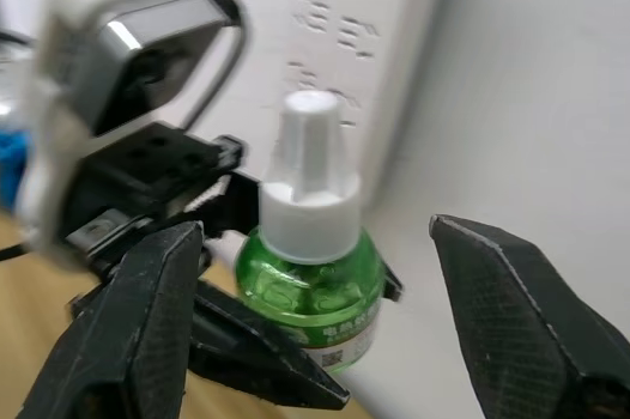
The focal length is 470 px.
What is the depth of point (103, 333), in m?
0.06
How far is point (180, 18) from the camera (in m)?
0.12
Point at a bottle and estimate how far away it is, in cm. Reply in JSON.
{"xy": [309, 269], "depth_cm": 12.7}
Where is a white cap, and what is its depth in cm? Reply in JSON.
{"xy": [309, 189], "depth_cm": 12.3}
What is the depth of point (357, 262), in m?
0.13
